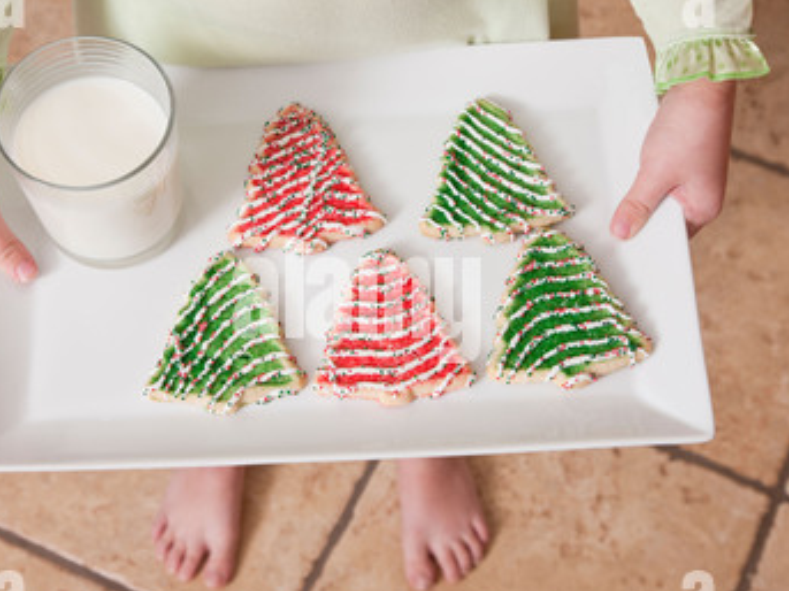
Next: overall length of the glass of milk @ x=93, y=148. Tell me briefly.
108 mm.

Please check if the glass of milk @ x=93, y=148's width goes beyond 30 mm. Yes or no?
Yes.

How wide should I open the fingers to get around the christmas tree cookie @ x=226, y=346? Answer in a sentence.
I'd say 73 mm.

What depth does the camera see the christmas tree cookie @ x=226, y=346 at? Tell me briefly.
About 753 mm from the camera.

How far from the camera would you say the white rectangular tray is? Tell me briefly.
Roughly 787 mm from the viewpoint.

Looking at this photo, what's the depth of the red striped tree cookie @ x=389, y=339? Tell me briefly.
Looks like 755 mm.

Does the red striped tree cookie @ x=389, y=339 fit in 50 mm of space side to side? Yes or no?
No.

